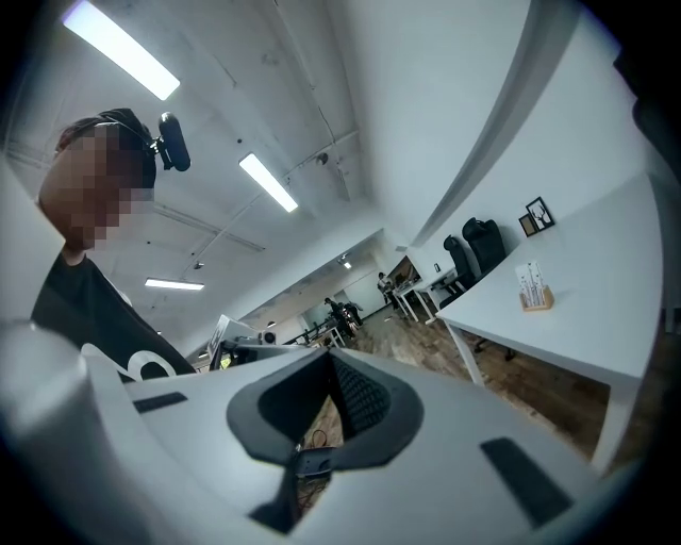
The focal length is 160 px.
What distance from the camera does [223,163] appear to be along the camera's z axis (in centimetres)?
160.7

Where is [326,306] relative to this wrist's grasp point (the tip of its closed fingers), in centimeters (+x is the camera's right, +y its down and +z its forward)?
(-29.4, 101.6, 469.8)

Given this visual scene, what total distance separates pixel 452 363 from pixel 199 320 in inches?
227.17

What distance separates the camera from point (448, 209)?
152.0 centimetres

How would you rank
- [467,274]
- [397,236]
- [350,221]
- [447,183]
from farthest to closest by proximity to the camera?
[350,221]
[397,236]
[467,274]
[447,183]

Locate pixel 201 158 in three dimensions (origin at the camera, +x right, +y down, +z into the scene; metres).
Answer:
(-1.630, -1.369, 1.371)

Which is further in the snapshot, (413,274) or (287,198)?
(413,274)

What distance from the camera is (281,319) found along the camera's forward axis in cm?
499.5

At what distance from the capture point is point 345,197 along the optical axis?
3306 mm

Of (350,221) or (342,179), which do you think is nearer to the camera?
(342,179)

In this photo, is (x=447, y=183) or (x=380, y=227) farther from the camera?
(x=380, y=227)

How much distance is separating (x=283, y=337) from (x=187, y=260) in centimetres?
343.0

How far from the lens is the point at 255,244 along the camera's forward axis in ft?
11.013

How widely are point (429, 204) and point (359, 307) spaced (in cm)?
362.5

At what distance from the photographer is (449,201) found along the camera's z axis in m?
1.427

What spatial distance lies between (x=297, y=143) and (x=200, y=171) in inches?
52.39

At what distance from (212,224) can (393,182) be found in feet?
9.664

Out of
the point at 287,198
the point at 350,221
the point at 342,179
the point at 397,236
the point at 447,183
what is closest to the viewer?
the point at 447,183

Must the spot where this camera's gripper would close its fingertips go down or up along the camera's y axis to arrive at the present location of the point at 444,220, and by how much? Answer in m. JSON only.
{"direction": "up", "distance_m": 0.664}

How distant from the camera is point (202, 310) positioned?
3.786 metres

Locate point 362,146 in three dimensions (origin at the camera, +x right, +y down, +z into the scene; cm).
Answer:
(39.2, -185.7, 204.4)

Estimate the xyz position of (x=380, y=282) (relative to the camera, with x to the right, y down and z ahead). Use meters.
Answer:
(1.285, 0.345, 4.575)

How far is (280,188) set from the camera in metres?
1.878

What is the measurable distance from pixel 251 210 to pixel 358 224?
206.9 centimetres

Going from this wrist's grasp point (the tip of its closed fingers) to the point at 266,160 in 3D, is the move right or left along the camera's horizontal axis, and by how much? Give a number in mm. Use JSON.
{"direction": "left", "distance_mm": 931}

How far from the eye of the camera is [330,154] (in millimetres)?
2122

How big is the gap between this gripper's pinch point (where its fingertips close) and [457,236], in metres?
2.162
